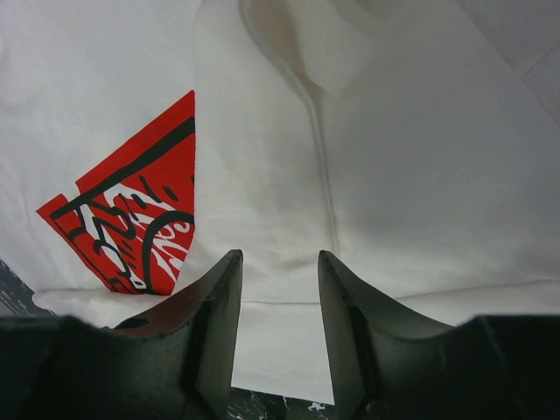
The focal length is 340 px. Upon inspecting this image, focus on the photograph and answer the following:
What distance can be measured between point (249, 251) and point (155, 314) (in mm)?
104

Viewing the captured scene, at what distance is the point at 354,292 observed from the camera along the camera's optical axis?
0.313 ft

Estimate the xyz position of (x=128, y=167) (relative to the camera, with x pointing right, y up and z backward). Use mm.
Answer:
(-95, 28, -209)

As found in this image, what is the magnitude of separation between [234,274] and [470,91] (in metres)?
0.097

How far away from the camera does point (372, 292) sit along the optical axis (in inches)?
3.77

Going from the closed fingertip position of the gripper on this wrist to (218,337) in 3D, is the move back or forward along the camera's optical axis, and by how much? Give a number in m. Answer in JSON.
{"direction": "back", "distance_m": 0.055}

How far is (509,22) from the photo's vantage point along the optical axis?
0.091m

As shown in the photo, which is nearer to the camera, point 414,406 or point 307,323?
point 414,406

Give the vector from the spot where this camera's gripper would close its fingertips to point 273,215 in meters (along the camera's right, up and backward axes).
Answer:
(-0.003, 0.018, -0.017)

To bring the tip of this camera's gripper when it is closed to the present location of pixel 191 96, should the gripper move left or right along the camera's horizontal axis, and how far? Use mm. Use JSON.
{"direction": "left", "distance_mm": 40}

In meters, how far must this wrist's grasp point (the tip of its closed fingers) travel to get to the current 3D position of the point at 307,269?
0.034

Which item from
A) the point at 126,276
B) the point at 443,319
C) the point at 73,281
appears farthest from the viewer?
the point at 73,281

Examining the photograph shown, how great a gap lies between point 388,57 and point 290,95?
37 millimetres

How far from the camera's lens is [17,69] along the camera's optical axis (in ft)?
0.665

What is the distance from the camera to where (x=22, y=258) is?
0.420 metres

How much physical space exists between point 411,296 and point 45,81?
23.3 centimetres

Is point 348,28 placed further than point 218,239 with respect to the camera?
No

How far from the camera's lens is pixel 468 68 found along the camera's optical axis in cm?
10.2

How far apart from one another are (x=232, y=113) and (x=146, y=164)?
0.271 ft

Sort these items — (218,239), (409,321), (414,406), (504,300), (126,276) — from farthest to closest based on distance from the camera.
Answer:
1. (126,276)
2. (218,239)
3. (504,300)
4. (409,321)
5. (414,406)

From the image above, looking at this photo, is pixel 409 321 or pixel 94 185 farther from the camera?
pixel 94 185

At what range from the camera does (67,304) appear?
42.1 centimetres

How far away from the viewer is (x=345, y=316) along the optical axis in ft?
0.282

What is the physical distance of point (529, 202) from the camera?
0.375 feet

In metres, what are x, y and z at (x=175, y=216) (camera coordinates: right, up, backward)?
(-0.068, -0.002, -0.217)

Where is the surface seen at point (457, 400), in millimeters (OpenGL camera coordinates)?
(20, -21, -39)
